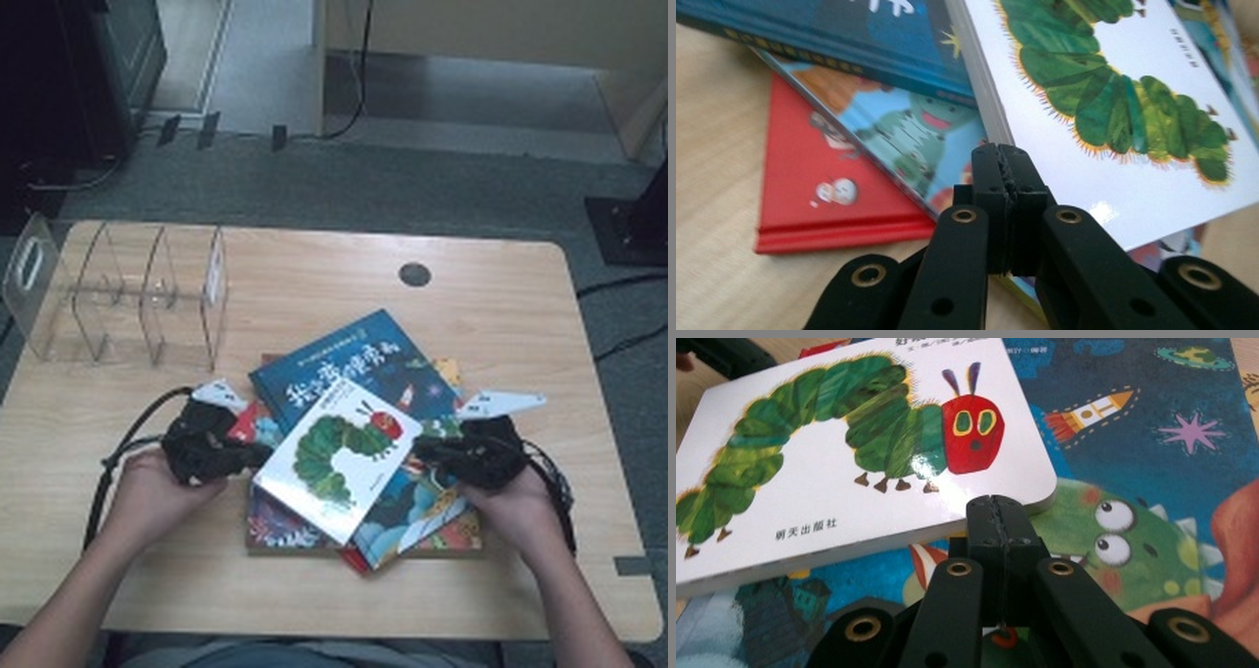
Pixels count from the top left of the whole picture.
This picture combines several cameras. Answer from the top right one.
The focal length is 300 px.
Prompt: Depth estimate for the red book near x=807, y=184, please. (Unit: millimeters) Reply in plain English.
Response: The distance from the camera to the red book near x=807, y=184 is 109 millimeters.

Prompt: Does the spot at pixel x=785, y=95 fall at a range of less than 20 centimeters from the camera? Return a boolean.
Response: True

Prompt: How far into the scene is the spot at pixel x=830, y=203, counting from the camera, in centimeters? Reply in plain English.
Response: The distance between the lens and the spot at pixel x=830, y=203 is 10.9 centimeters.

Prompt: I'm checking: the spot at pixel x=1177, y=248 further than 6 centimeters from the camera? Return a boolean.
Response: True

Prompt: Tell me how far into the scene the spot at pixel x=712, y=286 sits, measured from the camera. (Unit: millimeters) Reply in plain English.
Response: Looking through the camera, the spot at pixel x=712, y=286 is about 100 millimeters away.

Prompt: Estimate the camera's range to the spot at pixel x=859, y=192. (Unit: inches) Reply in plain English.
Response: The camera sees the spot at pixel x=859, y=192 at a depth of 4.5 inches.

